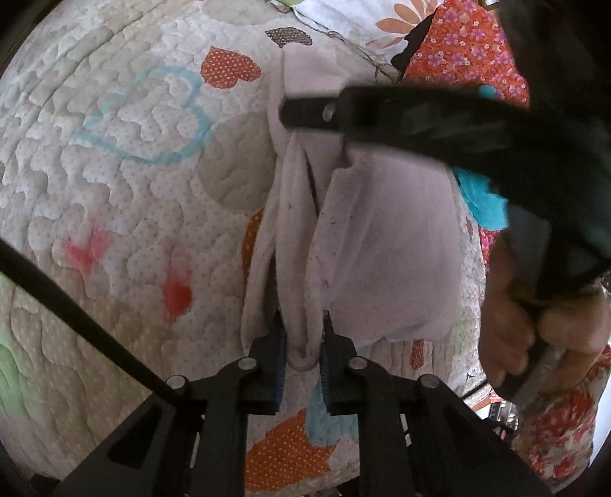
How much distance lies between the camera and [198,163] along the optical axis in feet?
0.405

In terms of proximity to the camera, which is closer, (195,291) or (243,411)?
(243,411)

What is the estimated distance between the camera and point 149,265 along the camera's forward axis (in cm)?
9.7

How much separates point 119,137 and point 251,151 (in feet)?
0.298

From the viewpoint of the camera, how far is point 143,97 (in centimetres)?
10.2

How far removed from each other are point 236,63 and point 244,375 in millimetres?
230

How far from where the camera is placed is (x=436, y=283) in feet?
0.528

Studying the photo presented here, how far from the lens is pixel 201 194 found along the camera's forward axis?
0.122 m

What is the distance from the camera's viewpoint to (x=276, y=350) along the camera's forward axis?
0.288 ft

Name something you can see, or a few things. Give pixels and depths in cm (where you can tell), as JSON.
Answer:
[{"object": "orange flowered cover", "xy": [470, 50]}, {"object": "teal cushion", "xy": [481, 203], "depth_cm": 40.8}, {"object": "pale pink garment", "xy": [386, 245], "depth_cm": 13.6}, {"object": "heart-patterned quilt", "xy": [126, 184], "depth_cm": 9.5}]

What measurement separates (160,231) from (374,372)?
0.115m

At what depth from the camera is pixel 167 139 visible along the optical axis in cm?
11.3

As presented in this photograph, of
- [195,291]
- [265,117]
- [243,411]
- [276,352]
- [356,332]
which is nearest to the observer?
[243,411]

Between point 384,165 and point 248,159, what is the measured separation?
9.0 centimetres

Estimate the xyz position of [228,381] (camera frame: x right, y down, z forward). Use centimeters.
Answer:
(-2.5, 4.1, 6.7)

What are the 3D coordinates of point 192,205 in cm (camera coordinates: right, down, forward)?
(-6.0, -2.8, 11.7)

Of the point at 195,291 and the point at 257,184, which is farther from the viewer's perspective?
the point at 257,184

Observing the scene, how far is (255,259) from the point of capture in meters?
0.122
